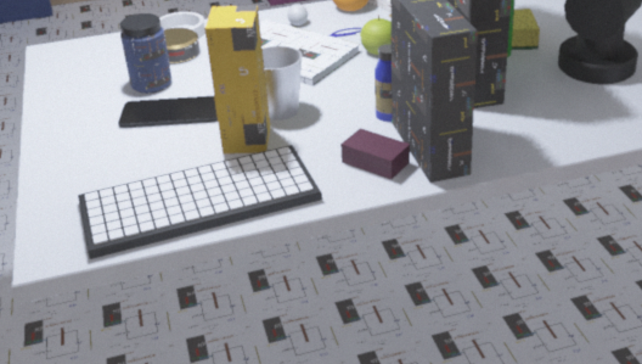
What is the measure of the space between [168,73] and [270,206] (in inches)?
16.07

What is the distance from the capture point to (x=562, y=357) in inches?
67.51

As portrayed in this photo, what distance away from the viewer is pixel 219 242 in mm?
1051

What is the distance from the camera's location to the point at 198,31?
5.038ft

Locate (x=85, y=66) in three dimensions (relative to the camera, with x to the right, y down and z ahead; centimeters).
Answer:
(-41.3, -20.4, 147.3)

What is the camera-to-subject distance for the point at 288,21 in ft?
5.207

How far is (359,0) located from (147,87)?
0.455 metres

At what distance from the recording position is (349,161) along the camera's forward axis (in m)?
1.166

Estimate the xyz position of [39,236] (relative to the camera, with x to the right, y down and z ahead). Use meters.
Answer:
(-0.357, 0.069, 1.079)

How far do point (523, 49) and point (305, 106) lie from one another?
0.415m

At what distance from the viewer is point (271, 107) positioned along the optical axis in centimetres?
127.0

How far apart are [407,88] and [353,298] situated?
859mm

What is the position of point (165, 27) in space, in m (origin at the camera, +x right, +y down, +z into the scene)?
(-0.295, -0.294, 1.582)

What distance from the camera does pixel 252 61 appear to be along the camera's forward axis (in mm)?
1124

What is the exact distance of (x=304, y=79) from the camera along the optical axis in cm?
137.0

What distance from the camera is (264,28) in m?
1.527
